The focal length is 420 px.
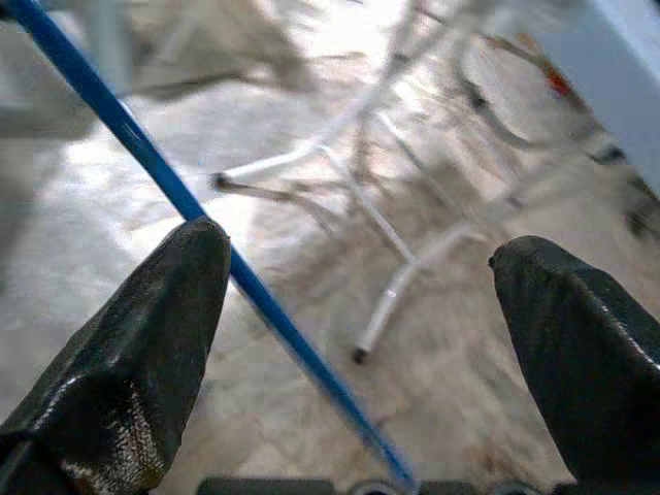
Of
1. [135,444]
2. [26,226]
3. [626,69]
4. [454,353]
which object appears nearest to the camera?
[135,444]

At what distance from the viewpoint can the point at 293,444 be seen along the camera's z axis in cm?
82.2

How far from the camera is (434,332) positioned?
1048 millimetres

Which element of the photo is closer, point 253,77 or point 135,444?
point 135,444

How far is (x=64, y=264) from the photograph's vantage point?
801 mm

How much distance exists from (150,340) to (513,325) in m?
0.074

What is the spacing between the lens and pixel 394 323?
3.296 feet

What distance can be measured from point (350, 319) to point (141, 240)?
1.550ft

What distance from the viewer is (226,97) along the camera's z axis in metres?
1.033

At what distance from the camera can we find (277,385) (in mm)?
846

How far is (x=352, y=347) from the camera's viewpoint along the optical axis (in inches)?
36.51

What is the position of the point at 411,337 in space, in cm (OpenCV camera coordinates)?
(19.8, 22.4, 101.1)

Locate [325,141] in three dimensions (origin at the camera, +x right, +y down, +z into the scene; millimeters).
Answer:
(-10, -224, 911)

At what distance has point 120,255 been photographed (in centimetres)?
82.7

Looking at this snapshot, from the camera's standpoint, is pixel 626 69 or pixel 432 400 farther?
pixel 432 400

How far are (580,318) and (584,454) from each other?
2.2 cm

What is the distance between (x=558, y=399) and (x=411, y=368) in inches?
37.38

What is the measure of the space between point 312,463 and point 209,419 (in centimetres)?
22.0

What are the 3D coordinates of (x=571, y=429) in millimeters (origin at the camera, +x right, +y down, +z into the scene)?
(42, 32, 72)

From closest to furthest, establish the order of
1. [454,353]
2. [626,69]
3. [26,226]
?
[626,69], [26,226], [454,353]

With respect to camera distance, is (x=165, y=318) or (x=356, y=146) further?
(x=356, y=146)

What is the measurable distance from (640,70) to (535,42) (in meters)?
0.065

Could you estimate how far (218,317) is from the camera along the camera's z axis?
0.096 meters
